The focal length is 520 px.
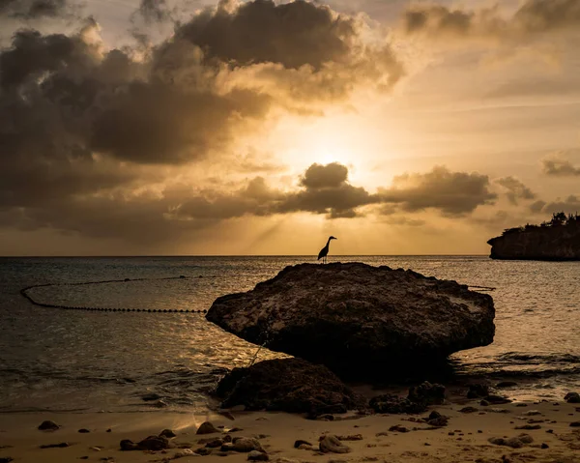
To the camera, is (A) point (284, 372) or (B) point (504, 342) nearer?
(A) point (284, 372)

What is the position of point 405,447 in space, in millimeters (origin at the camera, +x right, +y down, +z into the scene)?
(1579, 2947, 7098)

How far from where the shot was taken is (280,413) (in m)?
9.49

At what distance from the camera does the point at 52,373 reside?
44.1 ft

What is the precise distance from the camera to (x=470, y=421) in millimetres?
8727

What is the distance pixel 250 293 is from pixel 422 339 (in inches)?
236

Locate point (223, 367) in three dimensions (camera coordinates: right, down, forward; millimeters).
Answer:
(-1818, 3742, 14250)

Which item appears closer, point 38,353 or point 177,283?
point 38,353

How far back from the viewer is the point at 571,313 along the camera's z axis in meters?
27.4

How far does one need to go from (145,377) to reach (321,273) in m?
5.91

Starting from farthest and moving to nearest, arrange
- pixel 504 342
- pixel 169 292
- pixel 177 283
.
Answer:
pixel 177 283, pixel 169 292, pixel 504 342

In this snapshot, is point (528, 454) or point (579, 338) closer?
point (528, 454)

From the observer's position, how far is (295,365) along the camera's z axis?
35.9 feet

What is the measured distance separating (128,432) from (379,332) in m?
6.38

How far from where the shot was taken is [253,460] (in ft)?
21.4

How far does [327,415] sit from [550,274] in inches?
3159

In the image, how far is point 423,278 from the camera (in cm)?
1681

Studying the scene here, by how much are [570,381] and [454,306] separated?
3.25 metres

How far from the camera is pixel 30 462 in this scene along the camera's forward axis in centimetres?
671

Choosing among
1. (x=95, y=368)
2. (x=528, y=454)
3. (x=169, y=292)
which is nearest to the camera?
(x=528, y=454)

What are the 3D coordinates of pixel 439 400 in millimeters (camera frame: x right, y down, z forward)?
(3025, 3427, 10516)

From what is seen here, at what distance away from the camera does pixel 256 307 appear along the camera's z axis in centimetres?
1508

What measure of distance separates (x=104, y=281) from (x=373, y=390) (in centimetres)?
5747
